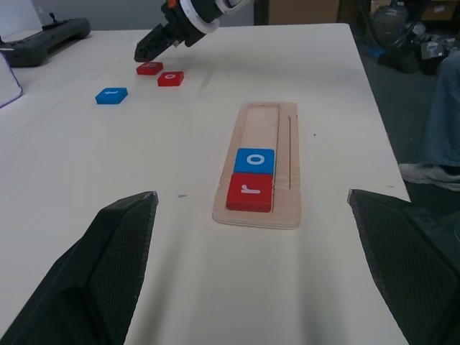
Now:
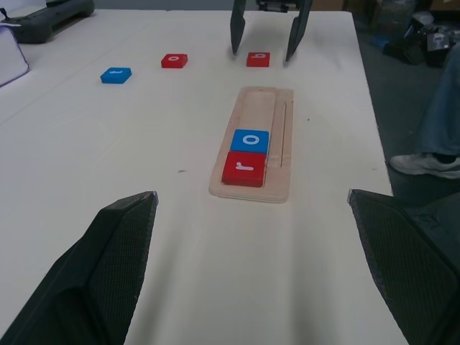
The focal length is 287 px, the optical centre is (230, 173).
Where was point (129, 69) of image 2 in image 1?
[124, 89]
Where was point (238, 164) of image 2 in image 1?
[243, 187]
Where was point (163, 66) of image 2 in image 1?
[159, 85]
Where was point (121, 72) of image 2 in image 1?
[116, 92]
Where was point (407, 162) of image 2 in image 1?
[413, 171]
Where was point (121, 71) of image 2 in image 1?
[116, 91]
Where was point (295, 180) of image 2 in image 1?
[306, 202]
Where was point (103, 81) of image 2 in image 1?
[98, 102]
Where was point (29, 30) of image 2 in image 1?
[24, 54]
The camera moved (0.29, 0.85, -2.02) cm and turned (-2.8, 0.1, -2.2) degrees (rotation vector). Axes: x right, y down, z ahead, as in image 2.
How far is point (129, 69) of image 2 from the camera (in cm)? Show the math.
In image 1: (124, 89)
Lens distortion: small
With the camera's turn undone = (124, 89) rotated by (2.8, -0.1, 2.2) degrees = (125, 69)
Disparity in x = 125 − 129 = -4 px, too small to triangulate
Depth by eye ≈ 42.5 cm
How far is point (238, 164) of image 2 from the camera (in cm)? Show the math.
In image 1: (243, 187)
Lens distortion: small
With the camera's turn undone = (243, 187) rotated by (2.8, -0.1, 2.2) degrees = (242, 173)
Disparity in y = 173 − 164 = 9 px, too small to triangulate
Depth by eye ≈ 25.1 cm
